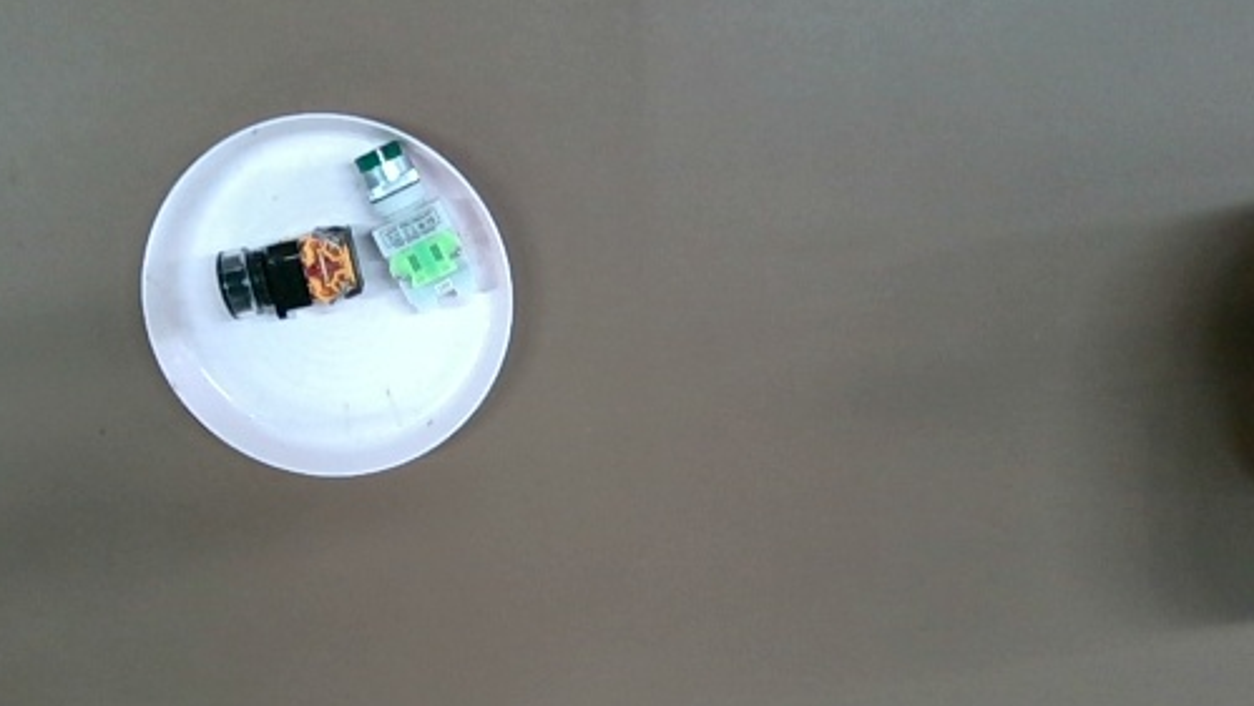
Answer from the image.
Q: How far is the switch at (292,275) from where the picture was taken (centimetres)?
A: I'd estimate 47.3 cm.
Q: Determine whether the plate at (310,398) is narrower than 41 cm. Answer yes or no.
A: Yes.
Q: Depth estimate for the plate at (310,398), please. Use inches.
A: Somewhere near 20.3 in.
